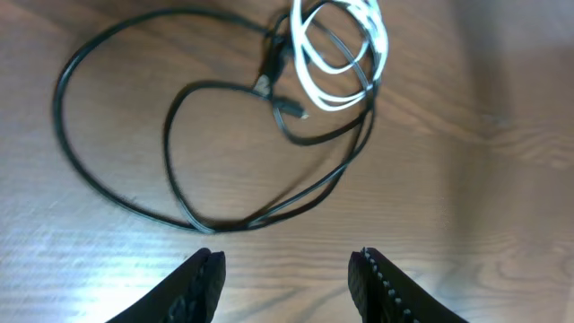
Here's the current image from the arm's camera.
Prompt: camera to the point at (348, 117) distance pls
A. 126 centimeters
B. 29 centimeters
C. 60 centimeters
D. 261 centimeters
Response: B

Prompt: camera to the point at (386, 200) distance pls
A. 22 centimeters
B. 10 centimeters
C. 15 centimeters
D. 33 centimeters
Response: D

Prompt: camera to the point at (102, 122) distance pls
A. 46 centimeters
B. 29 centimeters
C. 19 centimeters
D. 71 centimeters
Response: C

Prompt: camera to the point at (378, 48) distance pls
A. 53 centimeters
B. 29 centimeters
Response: B

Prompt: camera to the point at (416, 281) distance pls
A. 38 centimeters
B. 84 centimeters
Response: A

